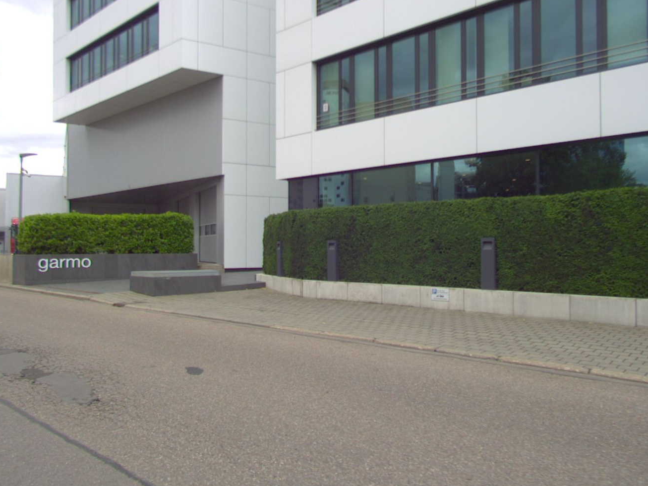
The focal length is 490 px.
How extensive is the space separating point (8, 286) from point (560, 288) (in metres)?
18.2

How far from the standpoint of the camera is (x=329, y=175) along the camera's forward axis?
15.5m

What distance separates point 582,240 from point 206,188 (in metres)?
18.1

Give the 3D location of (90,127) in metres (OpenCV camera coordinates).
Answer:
(-13.89, -6.73, 29.29)

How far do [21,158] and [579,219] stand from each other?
62.3 feet

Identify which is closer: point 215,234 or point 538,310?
point 538,310

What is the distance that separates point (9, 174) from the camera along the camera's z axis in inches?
2144

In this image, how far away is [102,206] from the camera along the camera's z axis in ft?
111

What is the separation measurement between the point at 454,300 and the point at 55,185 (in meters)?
57.9

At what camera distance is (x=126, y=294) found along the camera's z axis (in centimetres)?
1411

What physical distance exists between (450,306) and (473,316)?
0.95m

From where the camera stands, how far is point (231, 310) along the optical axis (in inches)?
429

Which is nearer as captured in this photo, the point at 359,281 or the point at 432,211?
the point at 432,211

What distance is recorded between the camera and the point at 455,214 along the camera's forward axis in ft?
33.8

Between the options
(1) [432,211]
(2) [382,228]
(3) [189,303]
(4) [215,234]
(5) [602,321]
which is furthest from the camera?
(4) [215,234]

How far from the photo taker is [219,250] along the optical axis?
21.6m

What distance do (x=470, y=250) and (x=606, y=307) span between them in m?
2.60

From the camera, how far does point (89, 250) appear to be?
18688mm

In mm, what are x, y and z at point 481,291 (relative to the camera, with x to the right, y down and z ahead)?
(3096, 917, 9741)

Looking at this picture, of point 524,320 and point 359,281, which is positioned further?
point 359,281

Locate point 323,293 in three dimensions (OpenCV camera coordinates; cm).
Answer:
(0, 121, 1238)

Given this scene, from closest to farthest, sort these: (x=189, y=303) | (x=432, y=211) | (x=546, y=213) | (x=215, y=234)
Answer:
1. (x=546, y=213)
2. (x=432, y=211)
3. (x=189, y=303)
4. (x=215, y=234)

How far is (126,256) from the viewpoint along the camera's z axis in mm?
19174
